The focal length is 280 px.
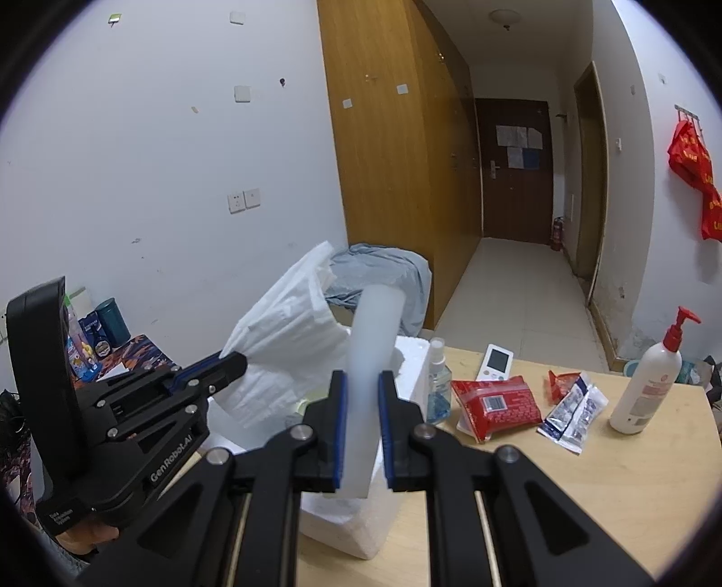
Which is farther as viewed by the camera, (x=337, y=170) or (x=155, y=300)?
(x=337, y=170)

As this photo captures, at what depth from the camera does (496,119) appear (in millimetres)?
2755

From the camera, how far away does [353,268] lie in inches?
61.38

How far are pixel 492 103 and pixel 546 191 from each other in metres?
1.401

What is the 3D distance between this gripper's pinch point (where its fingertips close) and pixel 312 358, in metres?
0.069

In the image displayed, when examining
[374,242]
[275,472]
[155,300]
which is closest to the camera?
[275,472]

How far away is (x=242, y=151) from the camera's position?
3.301ft

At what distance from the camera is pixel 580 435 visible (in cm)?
25.4

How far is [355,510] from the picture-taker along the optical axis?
0.122m

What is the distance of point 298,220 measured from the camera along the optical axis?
1406 mm

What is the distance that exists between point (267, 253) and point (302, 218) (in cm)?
30.3

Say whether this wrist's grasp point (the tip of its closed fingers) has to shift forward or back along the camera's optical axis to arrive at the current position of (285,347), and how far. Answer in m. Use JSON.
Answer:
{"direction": "forward", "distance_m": 0.053}

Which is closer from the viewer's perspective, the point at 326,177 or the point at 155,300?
the point at 155,300

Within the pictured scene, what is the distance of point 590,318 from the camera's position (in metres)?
1.637

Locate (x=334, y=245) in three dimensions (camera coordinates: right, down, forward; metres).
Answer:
(-0.171, -0.393, 1.716)

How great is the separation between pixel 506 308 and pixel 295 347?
213.9 cm

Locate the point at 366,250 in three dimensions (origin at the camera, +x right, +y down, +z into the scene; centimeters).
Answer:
(3.2, -35.9, 172.5)

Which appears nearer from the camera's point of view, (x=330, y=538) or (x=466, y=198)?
(x=330, y=538)

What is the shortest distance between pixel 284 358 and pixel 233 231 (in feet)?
3.549

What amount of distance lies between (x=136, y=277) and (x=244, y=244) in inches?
20.68

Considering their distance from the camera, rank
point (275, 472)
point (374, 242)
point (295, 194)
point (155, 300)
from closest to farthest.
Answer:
point (275, 472) → point (155, 300) → point (295, 194) → point (374, 242)

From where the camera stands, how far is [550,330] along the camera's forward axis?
1628mm

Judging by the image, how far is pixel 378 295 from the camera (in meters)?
0.134

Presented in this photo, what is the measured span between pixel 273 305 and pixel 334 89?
178.7 centimetres

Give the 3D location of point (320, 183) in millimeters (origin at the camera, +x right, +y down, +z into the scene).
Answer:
(-242, -724, 1490)

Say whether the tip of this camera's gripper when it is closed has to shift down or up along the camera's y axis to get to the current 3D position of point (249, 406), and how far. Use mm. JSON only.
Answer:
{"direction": "down", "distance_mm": 39}

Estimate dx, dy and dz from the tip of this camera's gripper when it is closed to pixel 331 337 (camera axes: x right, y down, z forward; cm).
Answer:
(-2.1, -1.7, 5.1)
